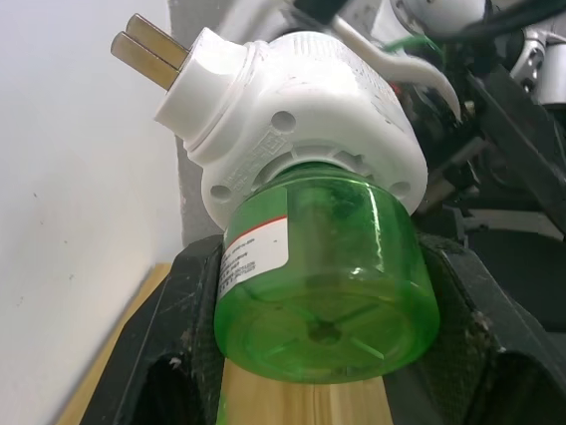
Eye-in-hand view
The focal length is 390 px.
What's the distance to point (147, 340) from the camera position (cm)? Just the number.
6.2
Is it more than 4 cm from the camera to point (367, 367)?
yes
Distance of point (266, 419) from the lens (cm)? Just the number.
34.5
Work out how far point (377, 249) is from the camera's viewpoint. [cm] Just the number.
6.7
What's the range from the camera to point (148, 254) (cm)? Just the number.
53.7
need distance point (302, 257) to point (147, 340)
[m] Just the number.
0.028
